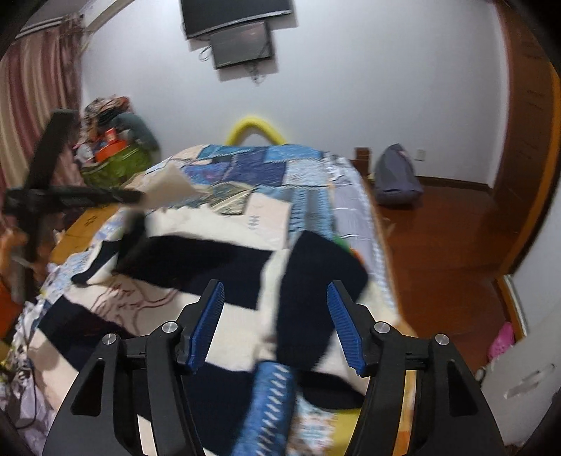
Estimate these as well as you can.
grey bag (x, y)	(396, 179)
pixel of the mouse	no mouse in view
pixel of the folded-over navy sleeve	(316, 291)
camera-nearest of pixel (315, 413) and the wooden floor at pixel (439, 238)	pixel (315, 413)
